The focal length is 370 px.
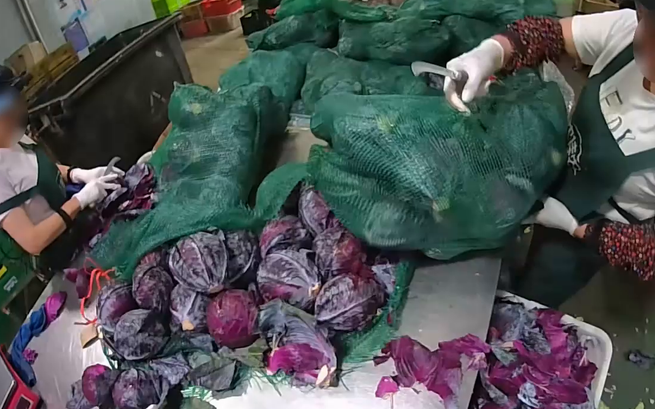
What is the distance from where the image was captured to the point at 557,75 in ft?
4.432

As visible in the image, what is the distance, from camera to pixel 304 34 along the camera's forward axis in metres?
1.489

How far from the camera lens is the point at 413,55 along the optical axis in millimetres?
1338

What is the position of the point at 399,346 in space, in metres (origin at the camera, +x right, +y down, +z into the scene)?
(0.132, 0.264, 0.636)

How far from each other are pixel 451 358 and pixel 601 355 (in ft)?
1.685

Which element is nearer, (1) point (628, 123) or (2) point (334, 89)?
(1) point (628, 123)

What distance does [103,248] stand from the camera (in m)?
0.880

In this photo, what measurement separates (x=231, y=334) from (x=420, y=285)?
15.53 inches

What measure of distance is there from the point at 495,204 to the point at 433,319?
0.253 meters

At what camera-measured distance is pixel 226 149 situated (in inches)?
37.32

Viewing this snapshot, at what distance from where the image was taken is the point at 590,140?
582 millimetres

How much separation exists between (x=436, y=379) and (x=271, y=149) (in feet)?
2.668

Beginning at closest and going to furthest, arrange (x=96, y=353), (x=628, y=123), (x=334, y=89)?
1. (x=628, y=123)
2. (x=96, y=353)
3. (x=334, y=89)

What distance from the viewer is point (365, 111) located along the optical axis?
2.039 ft

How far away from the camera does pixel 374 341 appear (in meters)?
0.649

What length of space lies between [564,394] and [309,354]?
531mm

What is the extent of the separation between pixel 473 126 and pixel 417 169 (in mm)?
123

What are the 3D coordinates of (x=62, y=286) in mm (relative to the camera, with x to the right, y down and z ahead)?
(-855, 244, 925)

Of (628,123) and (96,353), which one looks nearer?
(628,123)

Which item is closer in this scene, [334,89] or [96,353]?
[96,353]

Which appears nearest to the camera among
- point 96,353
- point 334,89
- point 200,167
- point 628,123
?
point 628,123

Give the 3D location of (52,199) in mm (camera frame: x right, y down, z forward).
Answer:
(-874, -34, 920)

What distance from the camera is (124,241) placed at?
34.56 inches
